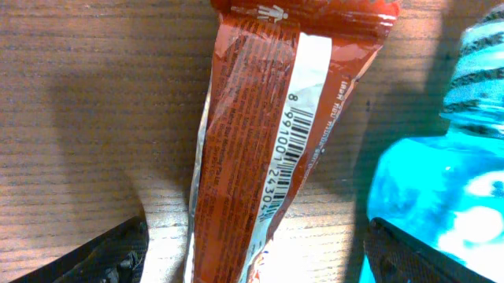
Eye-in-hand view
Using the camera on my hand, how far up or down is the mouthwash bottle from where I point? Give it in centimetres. In the gripper's frame, the mouthwash bottle's up/down displacement from the approach line is 2.1 cm up.
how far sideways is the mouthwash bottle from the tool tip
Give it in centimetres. Measured sideways from the fingers, the position of the mouthwash bottle is 5.9 cm to the right.
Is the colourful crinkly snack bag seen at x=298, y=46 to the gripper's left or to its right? The colourful crinkly snack bag lies to the gripper's right.
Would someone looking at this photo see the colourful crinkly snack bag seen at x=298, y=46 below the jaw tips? No.
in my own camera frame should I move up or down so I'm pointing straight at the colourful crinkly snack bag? To point straight at the colourful crinkly snack bag, the robot's hand shifts in its camera picture up.
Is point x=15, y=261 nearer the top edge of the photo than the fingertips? No.
